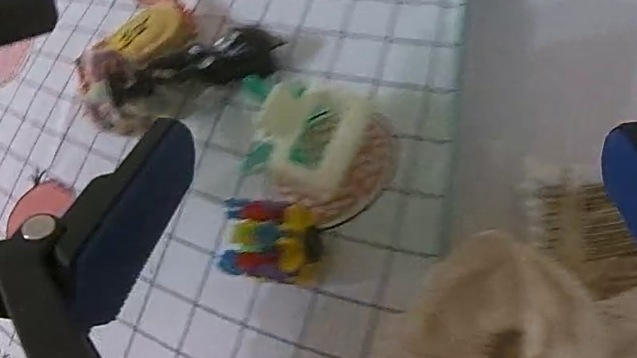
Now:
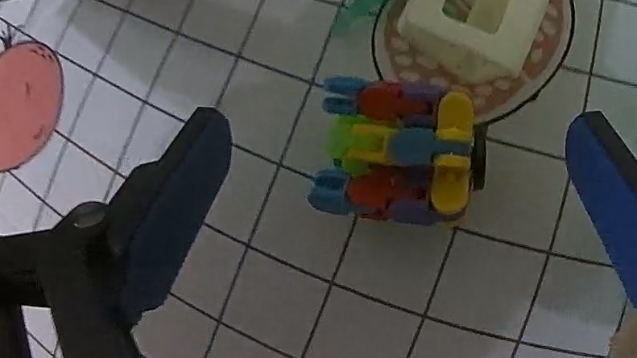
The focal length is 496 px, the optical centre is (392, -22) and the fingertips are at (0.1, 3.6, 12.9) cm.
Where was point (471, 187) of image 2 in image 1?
[306, 260]
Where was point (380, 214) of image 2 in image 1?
[254, 274]
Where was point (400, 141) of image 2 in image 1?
[259, 232]
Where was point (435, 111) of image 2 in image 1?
[281, 216]
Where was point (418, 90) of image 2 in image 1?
[272, 205]
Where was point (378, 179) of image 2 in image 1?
[250, 254]
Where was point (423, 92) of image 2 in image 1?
[275, 206]
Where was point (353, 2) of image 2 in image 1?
[250, 154]
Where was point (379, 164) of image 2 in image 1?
[251, 245]
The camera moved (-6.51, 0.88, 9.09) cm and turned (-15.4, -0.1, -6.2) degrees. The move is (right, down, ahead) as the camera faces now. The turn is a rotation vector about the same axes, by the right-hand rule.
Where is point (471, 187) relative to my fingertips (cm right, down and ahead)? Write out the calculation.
Match in image 1: (306, 260)
Lens distortion: too large to triangulate
Depth by eye ≈ 11.8 cm
Right of the camera ≈ 2.0 cm
Down from the camera ≈ 5.4 cm
From the fingertips = (right, down, depth) - fingertips = (2.0, 5.4, 11.8) - (0.1, 3.6, 12.9) = (1.9, 1.8, -1.1) cm
Between the fingers? maybe
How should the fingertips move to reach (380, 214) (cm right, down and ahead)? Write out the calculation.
Match in image 1: (254, 274)
Lens distortion: too large to triangulate
Depth by eye ≈ 11.1 cm
Right of the camera ≈ -0.3 cm
Down from the camera ≈ 5.7 cm
From the fingertips = (right, down, depth) - fingertips = (-0.3, 5.7, 11.1) - (0.1, 3.6, 12.9) = (-0.4, 2.1, -1.8) cm
Between the fingers? maybe
